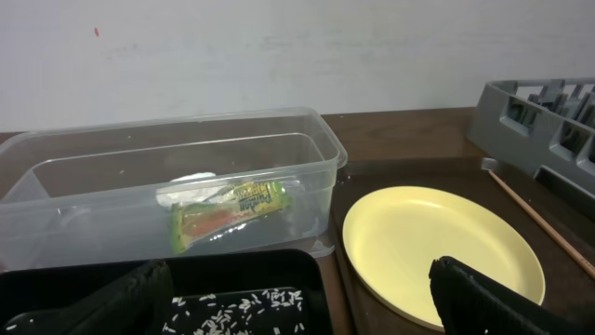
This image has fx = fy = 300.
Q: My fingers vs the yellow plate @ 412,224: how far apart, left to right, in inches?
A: 5.1 right
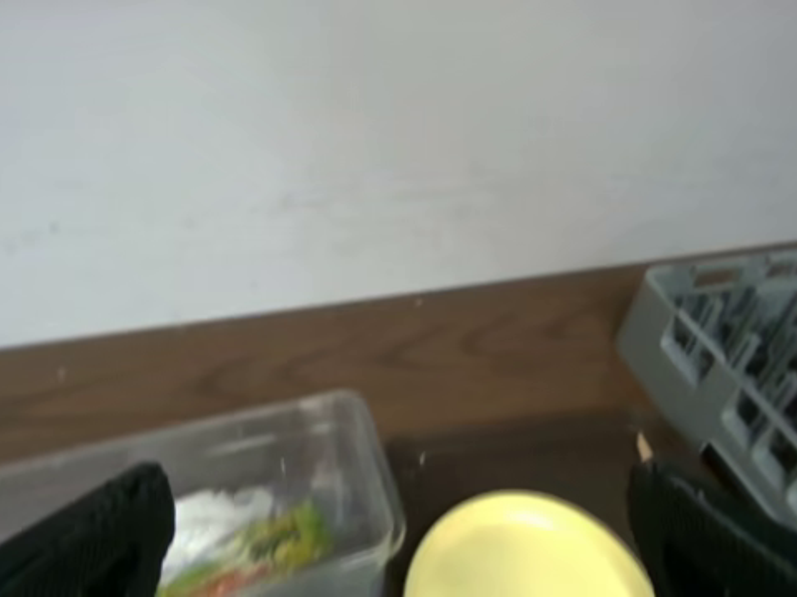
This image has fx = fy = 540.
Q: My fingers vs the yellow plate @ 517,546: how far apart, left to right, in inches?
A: 3.8 right
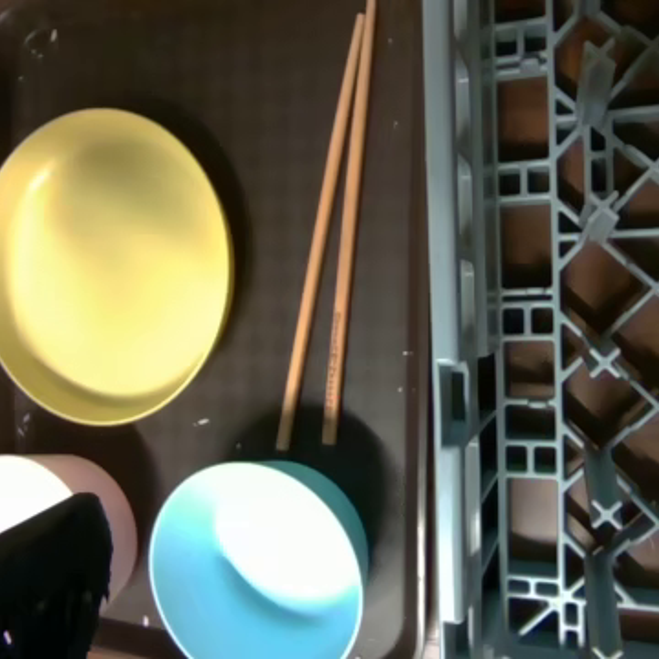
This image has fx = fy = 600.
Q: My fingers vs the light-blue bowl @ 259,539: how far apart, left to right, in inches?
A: 3.0 left
